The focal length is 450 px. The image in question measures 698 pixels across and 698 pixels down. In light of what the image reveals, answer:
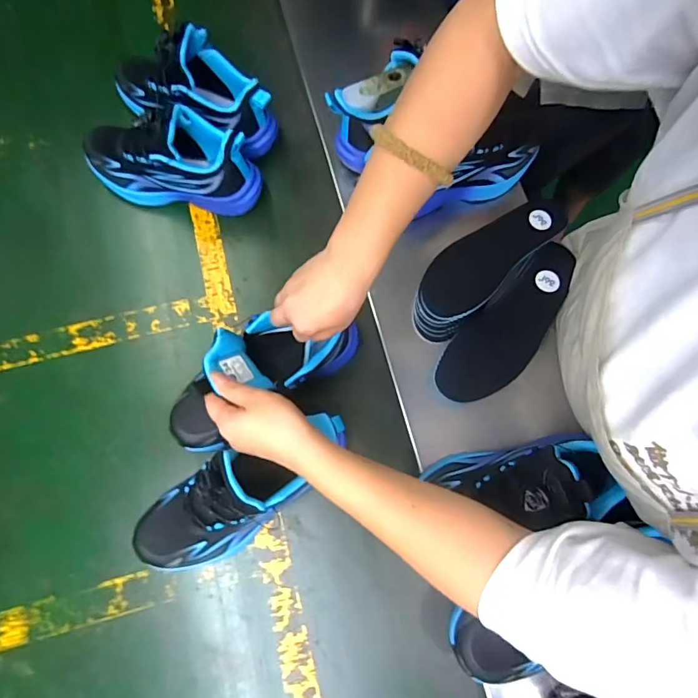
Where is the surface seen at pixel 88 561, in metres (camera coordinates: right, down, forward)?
(-0.284, 0.231, 0.488)

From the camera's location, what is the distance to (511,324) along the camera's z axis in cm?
51.7

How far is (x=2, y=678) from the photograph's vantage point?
0.458 meters

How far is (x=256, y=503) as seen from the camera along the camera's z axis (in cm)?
39.2

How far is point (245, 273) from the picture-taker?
0.584 metres

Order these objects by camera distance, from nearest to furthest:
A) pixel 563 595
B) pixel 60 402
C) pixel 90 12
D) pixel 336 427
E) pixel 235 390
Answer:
pixel 563 595 < pixel 235 390 < pixel 336 427 < pixel 60 402 < pixel 90 12

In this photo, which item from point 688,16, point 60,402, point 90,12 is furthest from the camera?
point 90,12

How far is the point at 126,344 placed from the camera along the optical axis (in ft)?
1.812

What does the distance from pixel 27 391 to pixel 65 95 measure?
1.861 feet

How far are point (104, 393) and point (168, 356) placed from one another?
3.35 inches

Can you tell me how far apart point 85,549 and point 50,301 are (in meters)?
0.302

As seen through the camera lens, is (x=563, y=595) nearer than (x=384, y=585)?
Yes

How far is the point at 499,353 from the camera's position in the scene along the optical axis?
0.509 meters

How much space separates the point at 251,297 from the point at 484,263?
0.293m

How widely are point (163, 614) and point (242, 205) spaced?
481 mm

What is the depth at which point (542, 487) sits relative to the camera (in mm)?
361

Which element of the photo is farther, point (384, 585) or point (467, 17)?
point (384, 585)

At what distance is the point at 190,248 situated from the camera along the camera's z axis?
0.588 meters

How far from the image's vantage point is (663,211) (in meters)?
0.241

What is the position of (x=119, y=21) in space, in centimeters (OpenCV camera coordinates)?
(-37.5, -53.6, 73.3)

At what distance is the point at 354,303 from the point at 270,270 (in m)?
0.231

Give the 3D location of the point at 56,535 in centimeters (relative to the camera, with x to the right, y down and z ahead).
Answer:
(-32.4, 20.7, 49.7)

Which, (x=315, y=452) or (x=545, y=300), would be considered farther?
(x=545, y=300)
